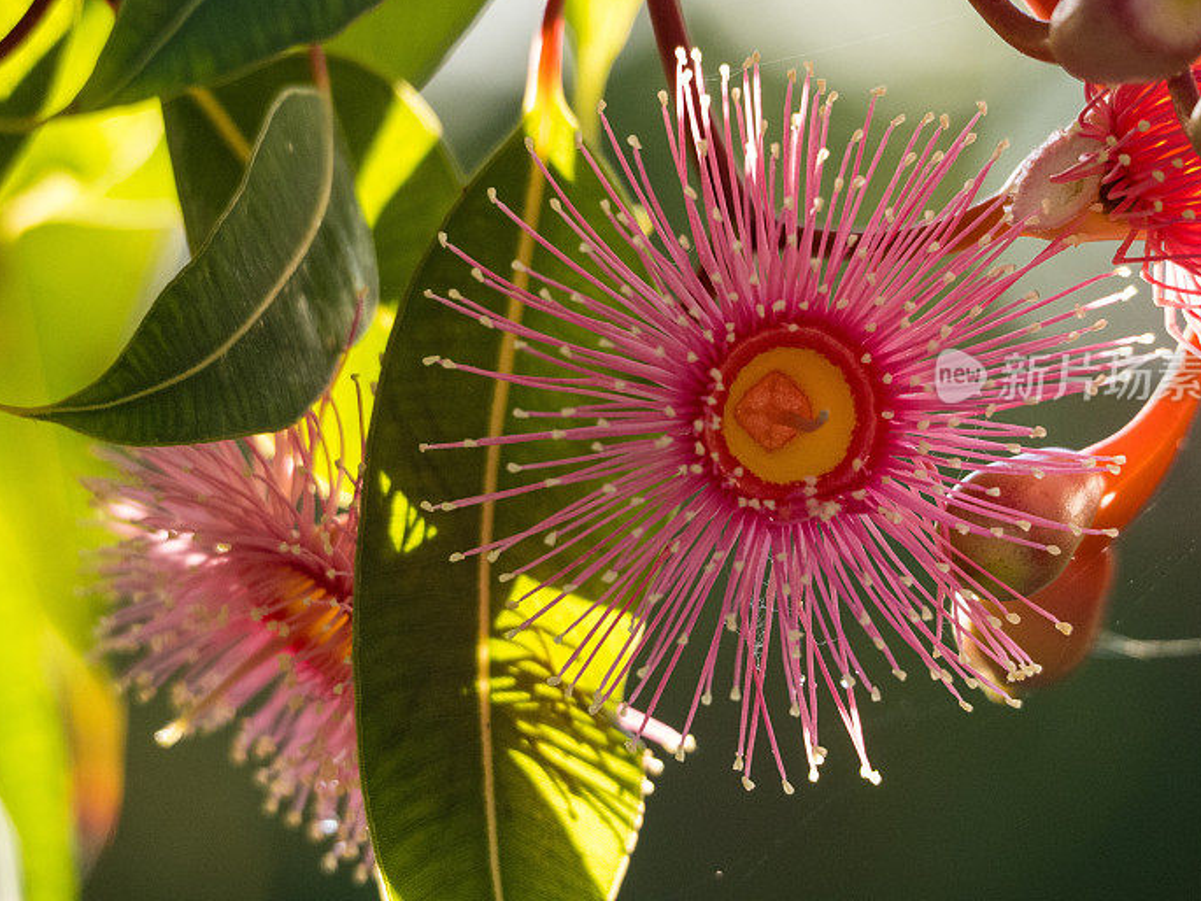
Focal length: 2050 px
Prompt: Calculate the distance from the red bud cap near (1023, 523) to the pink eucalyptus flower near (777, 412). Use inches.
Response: 0.8 inches.

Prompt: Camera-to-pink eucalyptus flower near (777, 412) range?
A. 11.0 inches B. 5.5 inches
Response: B

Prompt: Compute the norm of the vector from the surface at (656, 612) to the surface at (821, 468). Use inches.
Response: 0.6 inches.

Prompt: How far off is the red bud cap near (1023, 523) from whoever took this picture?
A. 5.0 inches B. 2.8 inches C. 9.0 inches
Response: A

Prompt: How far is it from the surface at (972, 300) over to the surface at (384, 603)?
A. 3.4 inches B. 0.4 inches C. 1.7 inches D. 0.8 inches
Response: C

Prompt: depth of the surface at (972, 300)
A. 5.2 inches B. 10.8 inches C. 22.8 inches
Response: A

